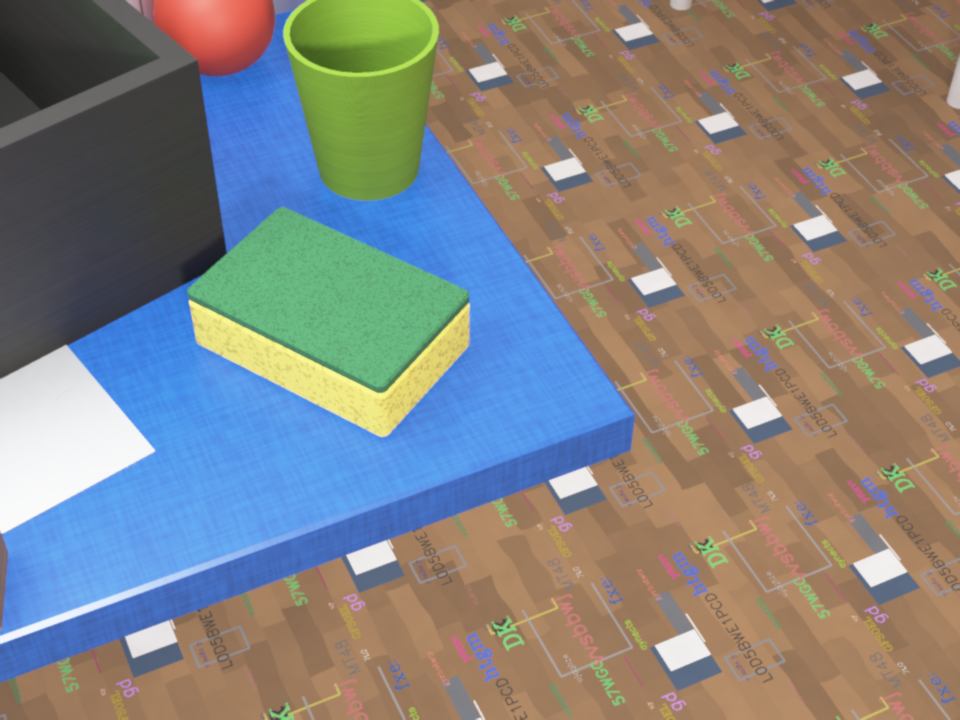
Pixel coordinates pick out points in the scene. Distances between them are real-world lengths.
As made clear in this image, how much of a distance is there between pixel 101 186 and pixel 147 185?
24mm

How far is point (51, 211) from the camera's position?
666mm

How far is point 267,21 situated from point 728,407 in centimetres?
81.1

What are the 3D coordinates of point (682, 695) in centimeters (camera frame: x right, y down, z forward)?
(17.1, 28.4, 130.2)

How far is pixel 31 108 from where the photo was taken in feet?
2.746

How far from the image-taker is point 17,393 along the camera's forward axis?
0.697m

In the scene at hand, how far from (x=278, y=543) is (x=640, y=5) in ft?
4.910

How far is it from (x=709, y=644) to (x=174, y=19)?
2.498 ft

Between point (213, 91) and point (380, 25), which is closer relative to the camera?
point (380, 25)

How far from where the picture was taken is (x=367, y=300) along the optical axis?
0.691 m

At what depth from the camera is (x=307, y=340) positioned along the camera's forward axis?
0.673 metres

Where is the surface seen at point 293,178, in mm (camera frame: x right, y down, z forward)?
(-97, -95, 803)

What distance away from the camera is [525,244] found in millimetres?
1689

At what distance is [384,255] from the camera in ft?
2.334

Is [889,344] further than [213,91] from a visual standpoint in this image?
Yes

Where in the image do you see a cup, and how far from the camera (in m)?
[369, 107], 0.738 m

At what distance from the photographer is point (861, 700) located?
51.18 inches

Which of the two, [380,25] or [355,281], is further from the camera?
[380,25]
